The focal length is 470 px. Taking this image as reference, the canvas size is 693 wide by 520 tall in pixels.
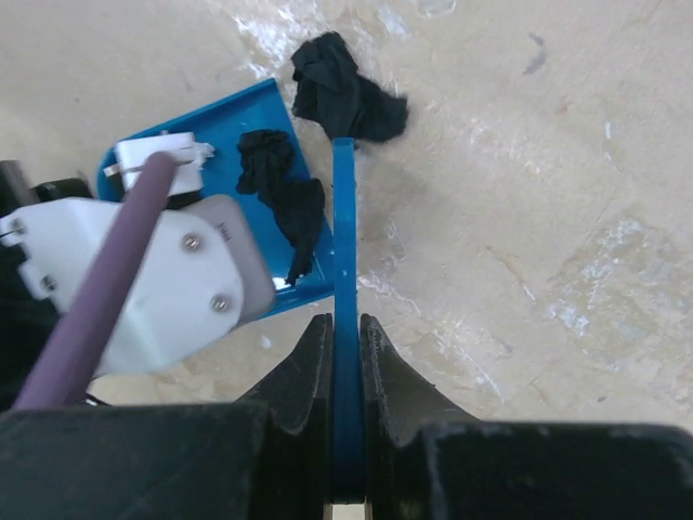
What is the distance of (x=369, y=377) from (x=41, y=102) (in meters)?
0.283

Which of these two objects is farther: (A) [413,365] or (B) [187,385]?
(B) [187,385]

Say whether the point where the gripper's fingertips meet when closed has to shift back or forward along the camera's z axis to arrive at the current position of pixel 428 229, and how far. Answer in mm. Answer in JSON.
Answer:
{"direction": "forward", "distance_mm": 128}

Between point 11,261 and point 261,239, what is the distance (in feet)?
0.477

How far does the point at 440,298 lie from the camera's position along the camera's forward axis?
0.941ft

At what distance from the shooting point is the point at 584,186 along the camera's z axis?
260 millimetres

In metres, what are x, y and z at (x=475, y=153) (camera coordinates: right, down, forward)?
(0.072, -0.059, 0.261)

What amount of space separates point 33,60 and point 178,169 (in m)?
0.214

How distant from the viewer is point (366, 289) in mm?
290

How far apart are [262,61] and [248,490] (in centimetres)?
25.8

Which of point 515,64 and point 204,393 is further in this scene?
point 204,393

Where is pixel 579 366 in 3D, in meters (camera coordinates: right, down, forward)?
(0.146, 0.067, 0.290)

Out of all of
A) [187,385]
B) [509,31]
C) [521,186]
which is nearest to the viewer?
[509,31]

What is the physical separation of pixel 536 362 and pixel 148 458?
0.972 ft

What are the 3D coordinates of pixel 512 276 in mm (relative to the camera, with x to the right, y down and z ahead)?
(99, 10, 279)

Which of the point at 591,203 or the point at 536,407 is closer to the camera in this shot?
the point at 591,203

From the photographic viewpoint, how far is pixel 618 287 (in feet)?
0.898

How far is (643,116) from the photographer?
9.73 inches

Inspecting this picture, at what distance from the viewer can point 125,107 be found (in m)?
0.274

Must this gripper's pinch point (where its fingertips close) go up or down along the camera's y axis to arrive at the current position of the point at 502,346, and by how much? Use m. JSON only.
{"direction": "down", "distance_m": 0.026}

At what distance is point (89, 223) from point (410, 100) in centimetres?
18.4

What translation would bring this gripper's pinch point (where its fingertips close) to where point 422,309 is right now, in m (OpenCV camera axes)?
(0.047, 0.002, 0.142)

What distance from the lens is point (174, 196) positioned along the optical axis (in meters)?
0.137

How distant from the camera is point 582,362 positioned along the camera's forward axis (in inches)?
11.38

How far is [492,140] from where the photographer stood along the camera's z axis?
258mm

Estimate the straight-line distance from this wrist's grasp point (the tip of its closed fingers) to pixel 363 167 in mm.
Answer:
147

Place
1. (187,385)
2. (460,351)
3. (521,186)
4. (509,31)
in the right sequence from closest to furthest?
(509,31)
(521,186)
(460,351)
(187,385)
